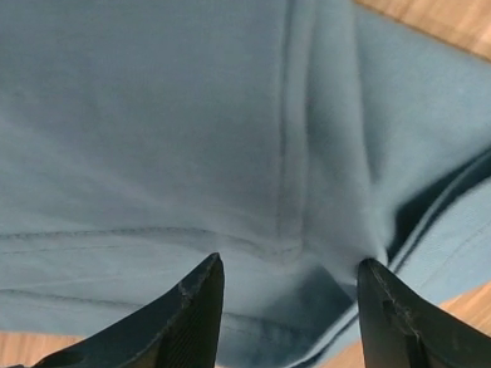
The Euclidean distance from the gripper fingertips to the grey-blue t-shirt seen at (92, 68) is 3.0 in.
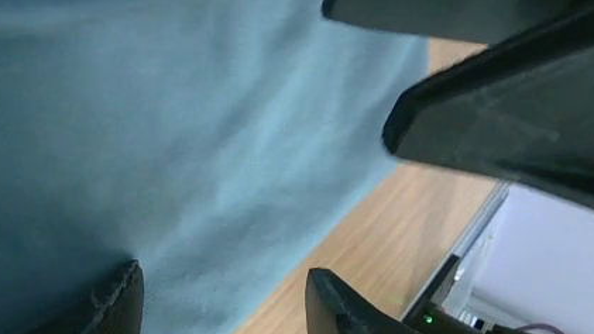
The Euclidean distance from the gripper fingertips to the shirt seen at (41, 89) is 2.7 in.
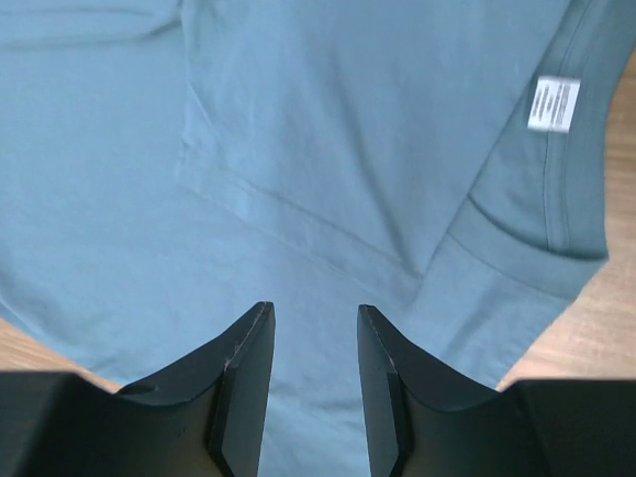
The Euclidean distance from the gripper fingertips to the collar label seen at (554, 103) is 7.2 in.
